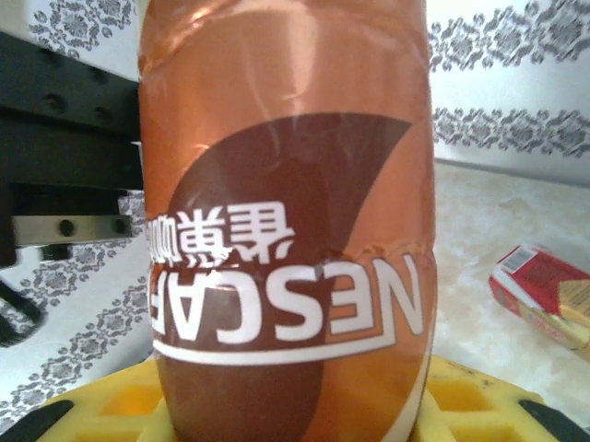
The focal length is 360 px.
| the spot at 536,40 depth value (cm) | 40.2 |
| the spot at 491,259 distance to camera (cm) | 46.2 |
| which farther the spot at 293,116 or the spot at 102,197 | spot at 102,197 |
